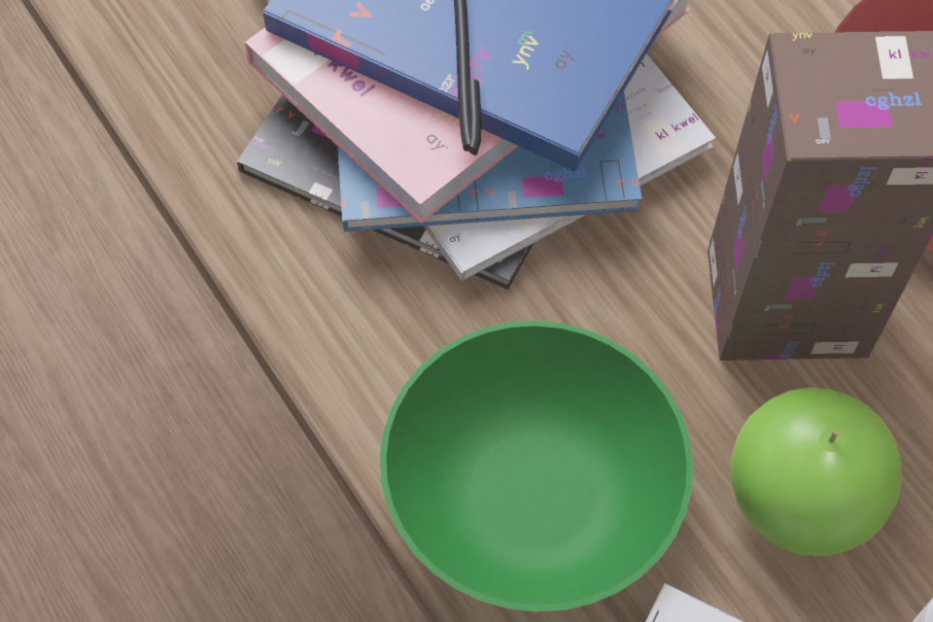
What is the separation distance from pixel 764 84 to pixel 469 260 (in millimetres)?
193

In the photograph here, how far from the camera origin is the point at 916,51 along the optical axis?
68.5 cm

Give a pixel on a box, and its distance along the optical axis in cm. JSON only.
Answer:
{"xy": [825, 196], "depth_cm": 68.6}

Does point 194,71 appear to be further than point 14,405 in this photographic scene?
No

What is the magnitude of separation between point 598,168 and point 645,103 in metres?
0.058

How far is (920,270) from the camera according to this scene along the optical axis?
85.1 cm

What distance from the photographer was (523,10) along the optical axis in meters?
0.845

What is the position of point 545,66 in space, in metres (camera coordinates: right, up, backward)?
(0.041, 0.125, -0.828)

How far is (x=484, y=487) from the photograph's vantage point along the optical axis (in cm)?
78.7

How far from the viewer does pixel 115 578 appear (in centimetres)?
174.3

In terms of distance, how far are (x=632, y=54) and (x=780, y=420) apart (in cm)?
21.3

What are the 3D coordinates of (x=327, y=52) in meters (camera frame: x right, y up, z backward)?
(-0.073, 0.135, -0.844)

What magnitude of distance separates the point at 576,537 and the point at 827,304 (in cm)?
16.4

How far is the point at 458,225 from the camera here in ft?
2.748

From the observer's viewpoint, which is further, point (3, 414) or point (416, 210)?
point (3, 414)

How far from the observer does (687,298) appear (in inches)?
33.13

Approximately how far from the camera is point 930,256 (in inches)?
33.66

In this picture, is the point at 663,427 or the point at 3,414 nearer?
the point at 663,427
